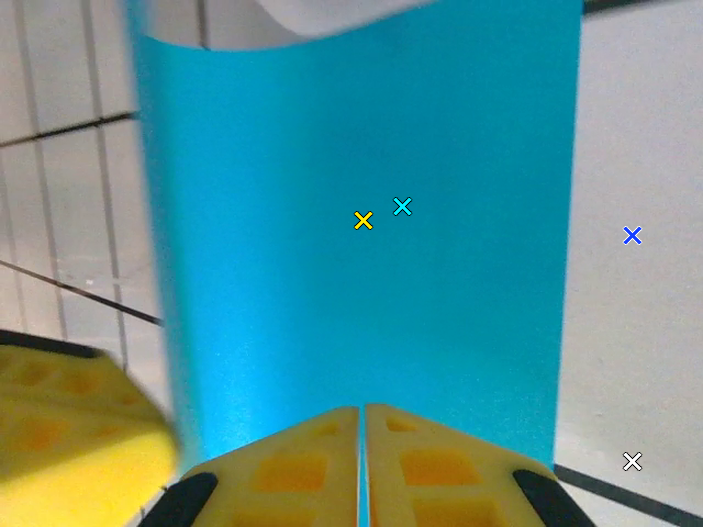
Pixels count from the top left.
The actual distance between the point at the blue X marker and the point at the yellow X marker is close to seven centimetres.
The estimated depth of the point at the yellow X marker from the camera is thirteen centimetres.
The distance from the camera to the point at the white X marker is nine centimetres.
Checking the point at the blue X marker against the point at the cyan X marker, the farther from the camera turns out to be the point at the cyan X marker.
